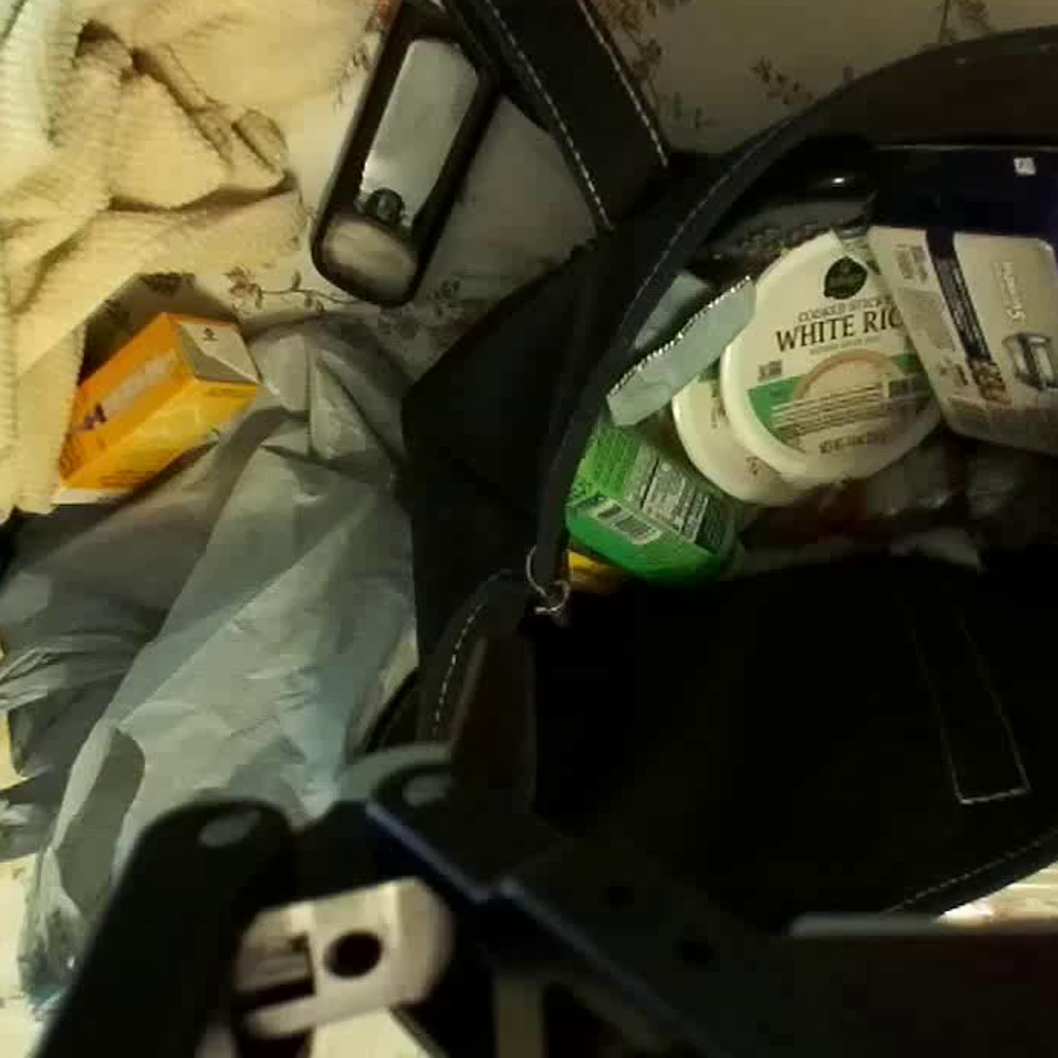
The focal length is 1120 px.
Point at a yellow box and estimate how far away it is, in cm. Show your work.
Position in the image: (170, 389)
Opposite edges: (61, 485), (238, 330)
Size in pixels = sqrt((238 - 61)^2 + (485 - 330)^2) = 235 px
Actual size: about 12.8 cm
Depth = focal length * actual size / size in pixels = 1120 * 12.8 / 235 = 61.0 cm
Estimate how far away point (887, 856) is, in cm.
41.9
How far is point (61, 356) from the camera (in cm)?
55.3
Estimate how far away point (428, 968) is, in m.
0.115
